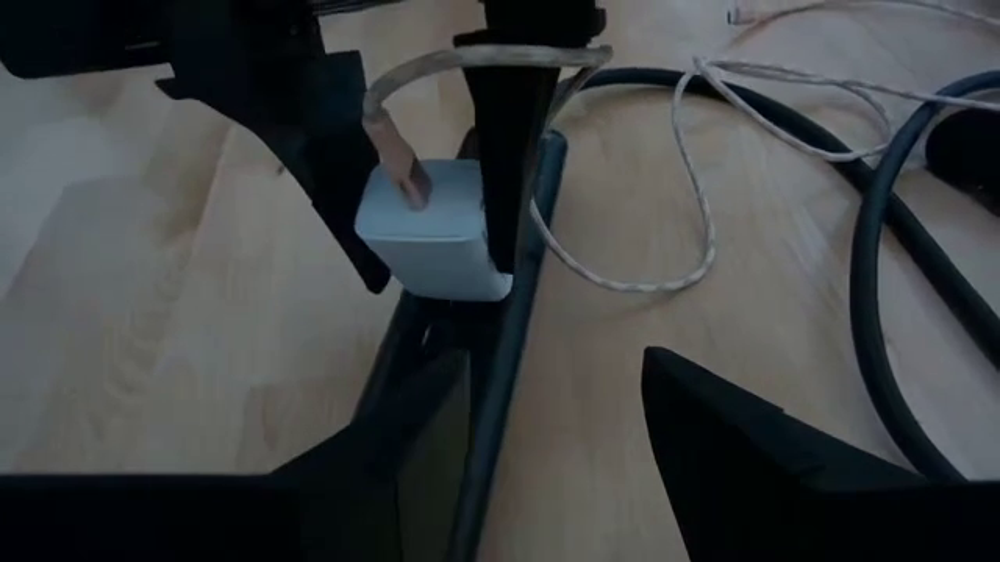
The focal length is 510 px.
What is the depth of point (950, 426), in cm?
17.6
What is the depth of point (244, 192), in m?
0.264
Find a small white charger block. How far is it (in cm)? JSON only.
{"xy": [428, 242], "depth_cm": 14.6}
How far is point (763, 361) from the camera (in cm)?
19.5
